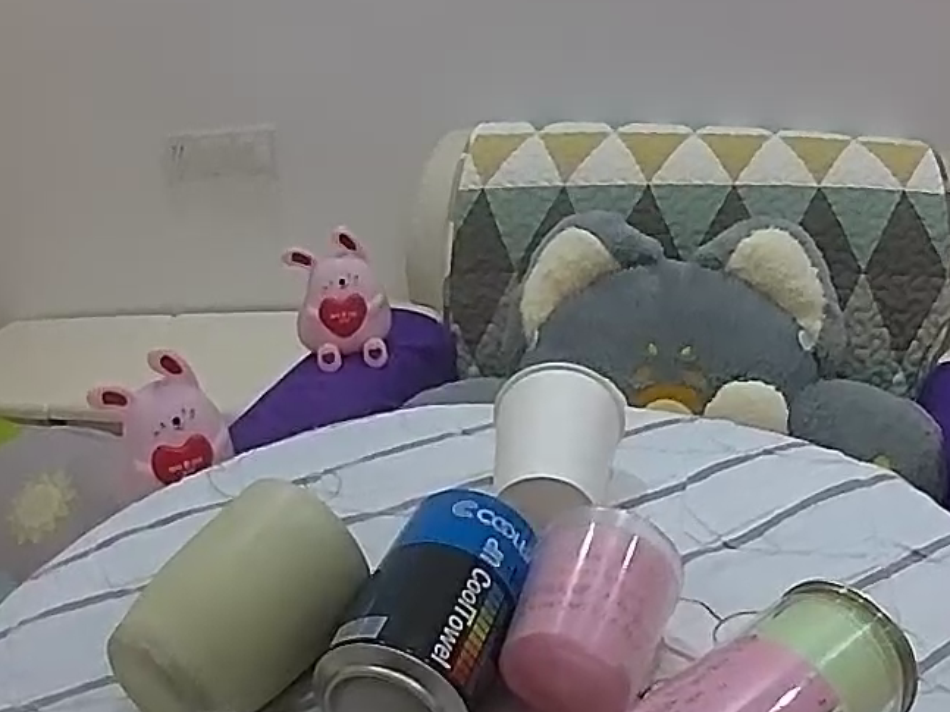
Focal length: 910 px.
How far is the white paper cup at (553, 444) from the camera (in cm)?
46.3
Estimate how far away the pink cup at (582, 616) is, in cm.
34.5
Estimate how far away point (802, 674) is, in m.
0.282
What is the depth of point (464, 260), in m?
1.147
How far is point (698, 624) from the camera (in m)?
0.397
